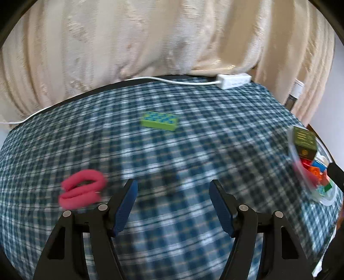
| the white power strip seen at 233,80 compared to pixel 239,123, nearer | Pixel 239,123. |
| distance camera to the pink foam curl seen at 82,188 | 14 centimetres. |
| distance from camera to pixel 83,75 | 31 centimetres. |
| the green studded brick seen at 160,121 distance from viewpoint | 23 centimetres. |
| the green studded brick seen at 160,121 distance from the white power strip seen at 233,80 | 31 centimetres. |
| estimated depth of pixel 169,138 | 22 centimetres. |
